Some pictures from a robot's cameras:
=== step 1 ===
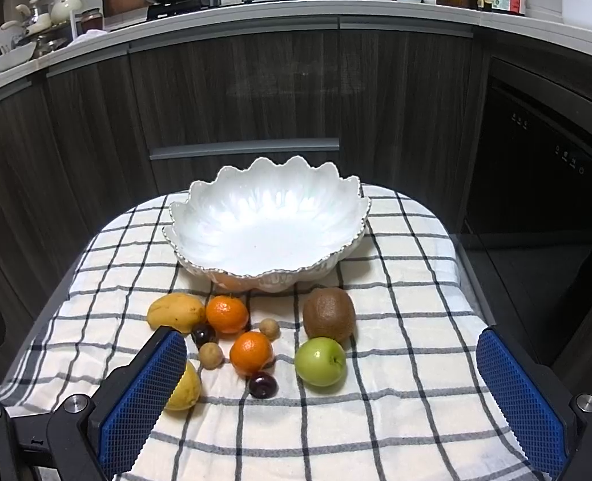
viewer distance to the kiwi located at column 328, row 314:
353 mm
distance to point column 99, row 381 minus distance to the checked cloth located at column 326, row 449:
61 mm
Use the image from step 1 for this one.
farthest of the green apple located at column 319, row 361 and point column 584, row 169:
point column 584, row 169
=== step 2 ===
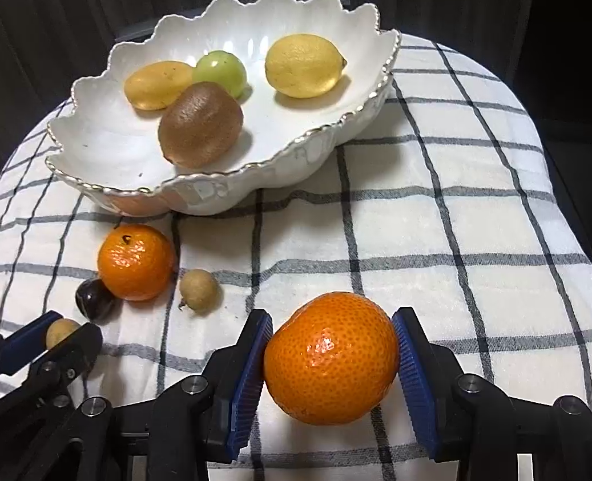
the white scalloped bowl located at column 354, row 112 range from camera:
183 mm
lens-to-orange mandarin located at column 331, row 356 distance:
92 mm
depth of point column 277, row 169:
176 mm
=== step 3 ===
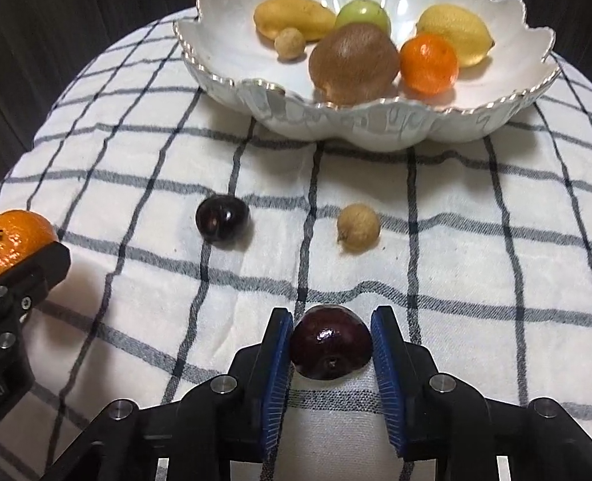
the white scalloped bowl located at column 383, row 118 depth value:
148 mm
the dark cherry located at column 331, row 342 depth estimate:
108 mm
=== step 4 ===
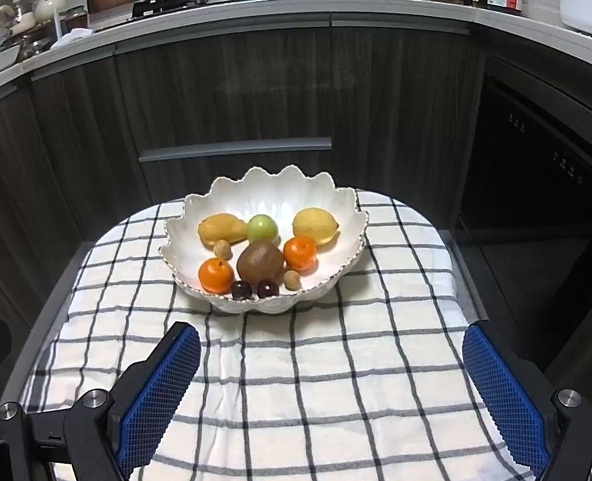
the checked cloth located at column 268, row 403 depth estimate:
345 mm
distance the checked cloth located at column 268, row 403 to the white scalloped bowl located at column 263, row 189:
354 mm
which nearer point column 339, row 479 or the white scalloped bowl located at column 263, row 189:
point column 339, row 479
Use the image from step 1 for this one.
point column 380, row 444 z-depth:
273 mm
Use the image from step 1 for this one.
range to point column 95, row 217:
1197 mm
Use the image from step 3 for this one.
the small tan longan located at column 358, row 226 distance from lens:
172 mm
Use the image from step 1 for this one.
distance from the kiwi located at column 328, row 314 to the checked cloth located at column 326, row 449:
136 mm
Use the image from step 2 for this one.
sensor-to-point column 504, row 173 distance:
218 mm
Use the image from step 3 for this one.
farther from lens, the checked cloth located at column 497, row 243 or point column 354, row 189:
point column 354, row 189
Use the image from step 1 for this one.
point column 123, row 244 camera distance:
549 mm
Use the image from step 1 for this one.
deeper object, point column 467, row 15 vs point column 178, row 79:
point column 178, row 79
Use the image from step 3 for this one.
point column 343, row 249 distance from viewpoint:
184 mm
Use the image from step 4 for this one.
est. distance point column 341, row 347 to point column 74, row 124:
1052 mm
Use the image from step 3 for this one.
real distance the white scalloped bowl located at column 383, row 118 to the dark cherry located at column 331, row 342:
100 mm
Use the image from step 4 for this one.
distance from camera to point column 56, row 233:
1073 mm
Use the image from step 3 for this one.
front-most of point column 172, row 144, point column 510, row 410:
point column 510, row 410
